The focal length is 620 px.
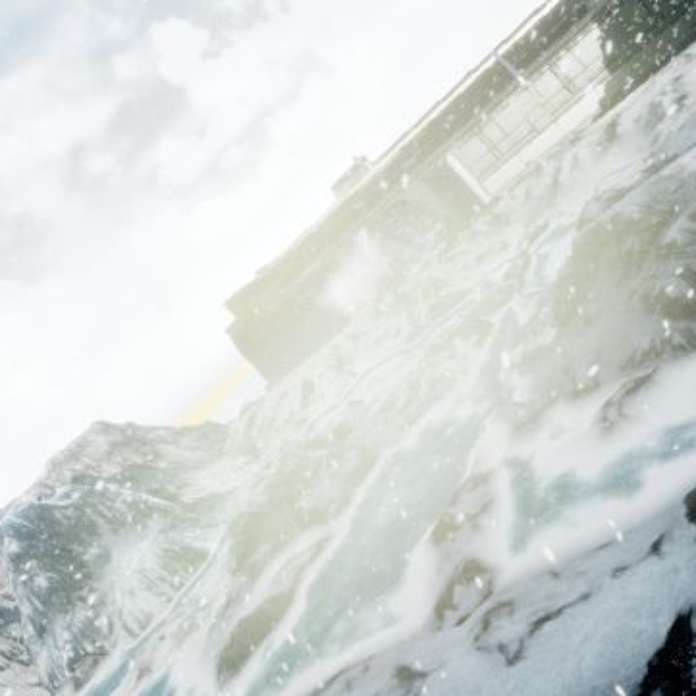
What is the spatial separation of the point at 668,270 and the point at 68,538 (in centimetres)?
2161

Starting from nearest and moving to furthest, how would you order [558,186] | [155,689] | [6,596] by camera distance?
[155,689] → [558,186] → [6,596]

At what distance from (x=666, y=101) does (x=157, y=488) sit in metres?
22.7

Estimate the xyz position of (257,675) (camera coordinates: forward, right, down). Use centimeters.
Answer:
(1129, -165, 570)

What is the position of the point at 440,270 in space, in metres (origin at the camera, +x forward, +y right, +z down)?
(23.87, 3.45, -3.04)

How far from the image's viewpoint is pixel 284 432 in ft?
80.2

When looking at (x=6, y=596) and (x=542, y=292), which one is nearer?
(x=542, y=292)

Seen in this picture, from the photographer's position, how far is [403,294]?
25.6 m

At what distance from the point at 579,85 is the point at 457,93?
5.65m

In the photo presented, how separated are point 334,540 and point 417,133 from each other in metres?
21.0

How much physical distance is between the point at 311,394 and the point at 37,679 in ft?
43.0

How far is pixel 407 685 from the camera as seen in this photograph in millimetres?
7477

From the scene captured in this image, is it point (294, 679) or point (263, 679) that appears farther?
point (263, 679)

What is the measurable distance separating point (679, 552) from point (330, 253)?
24.0 metres

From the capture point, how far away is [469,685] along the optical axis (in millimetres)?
6835

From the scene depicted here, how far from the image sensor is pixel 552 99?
24260 millimetres

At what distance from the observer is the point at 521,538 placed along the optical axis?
9117 millimetres

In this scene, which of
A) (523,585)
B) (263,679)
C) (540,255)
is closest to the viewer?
(523,585)

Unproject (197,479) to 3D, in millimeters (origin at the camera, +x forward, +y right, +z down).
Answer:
(25473, -6280, 5299)

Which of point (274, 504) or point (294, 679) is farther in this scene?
point (274, 504)

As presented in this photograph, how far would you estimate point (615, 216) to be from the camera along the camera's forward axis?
11.8 metres

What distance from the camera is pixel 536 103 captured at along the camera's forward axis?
2442cm

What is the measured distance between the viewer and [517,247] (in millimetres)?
21462
